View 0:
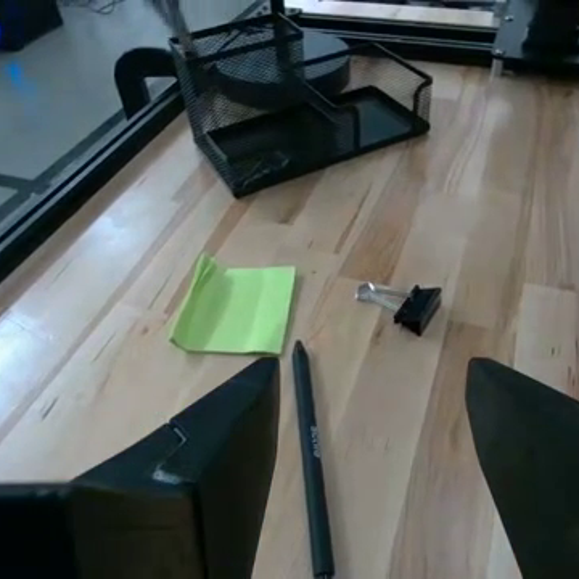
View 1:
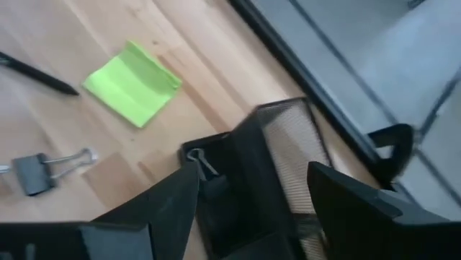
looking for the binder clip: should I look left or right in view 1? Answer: Left.
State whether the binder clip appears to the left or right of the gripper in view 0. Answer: Right.
